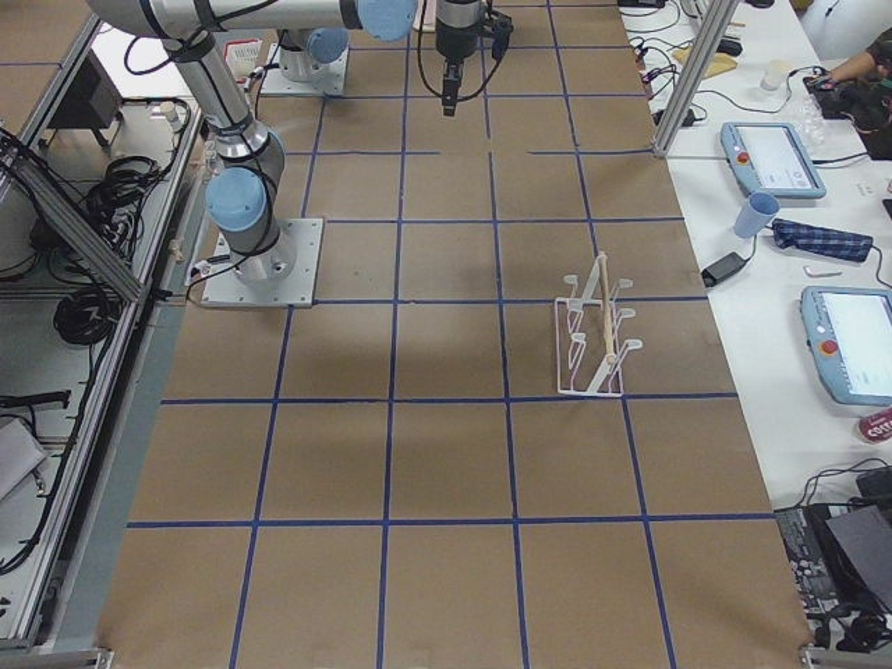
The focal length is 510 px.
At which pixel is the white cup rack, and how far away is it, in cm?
(588, 342), 111.8 cm
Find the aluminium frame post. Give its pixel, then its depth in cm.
(712, 31), 110.7 cm
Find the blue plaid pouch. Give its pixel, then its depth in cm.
(811, 240), 131.0 cm
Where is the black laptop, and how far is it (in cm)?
(839, 555), 90.4 cm
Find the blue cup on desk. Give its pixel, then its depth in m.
(761, 206), 1.312 m
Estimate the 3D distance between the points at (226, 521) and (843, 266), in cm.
154.9
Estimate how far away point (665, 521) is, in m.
0.940
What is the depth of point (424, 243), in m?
1.264
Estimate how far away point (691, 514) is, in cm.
94.6
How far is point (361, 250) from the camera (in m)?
1.259
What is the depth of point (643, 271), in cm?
121.7
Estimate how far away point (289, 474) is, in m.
0.988
